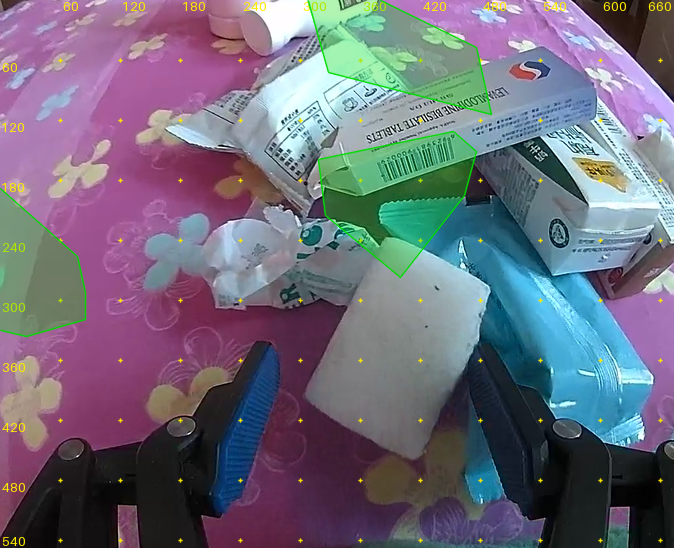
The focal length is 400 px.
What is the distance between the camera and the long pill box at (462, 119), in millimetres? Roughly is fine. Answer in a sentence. The long pill box at (462, 119) lies at roughly 141mm from the camera.
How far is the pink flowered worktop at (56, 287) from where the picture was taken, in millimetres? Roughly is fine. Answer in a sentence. The camera is separated from the pink flowered worktop at (56, 287) by 157mm.
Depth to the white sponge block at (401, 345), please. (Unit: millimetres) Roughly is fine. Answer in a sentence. From the viewpoint of this photo, the white sponge block at (401, 345) is 108mm away.
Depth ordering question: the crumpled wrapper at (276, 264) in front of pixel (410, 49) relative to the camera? Yep.
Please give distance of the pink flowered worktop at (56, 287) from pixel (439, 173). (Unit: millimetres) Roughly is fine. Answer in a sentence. From the pink flowered worktop at (56, 287) to pixel (439, 173) it is 202mm.
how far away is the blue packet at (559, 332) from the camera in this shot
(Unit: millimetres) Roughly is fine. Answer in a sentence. The depth of the blue packet at (559, 332) is 112mm.
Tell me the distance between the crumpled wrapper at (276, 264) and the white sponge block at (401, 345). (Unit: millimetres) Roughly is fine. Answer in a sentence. The estimated distance from the white sponge block at (401, 345) to the crumpled wrapper at (276, 264) is 50mm.
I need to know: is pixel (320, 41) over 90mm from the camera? Yep.
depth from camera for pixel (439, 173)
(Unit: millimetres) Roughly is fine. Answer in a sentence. Pixel (439, 173) sits 197mm from the camera.
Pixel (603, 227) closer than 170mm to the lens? Yep.
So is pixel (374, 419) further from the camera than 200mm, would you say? Nope.
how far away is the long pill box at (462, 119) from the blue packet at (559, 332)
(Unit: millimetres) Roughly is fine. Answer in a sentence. The blue packet at (559, 332) and the long pill box at (462, 119) are 87mm apart.
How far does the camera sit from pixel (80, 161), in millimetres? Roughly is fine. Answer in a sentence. The scene depth at pixel (80, 161) is 200mm.
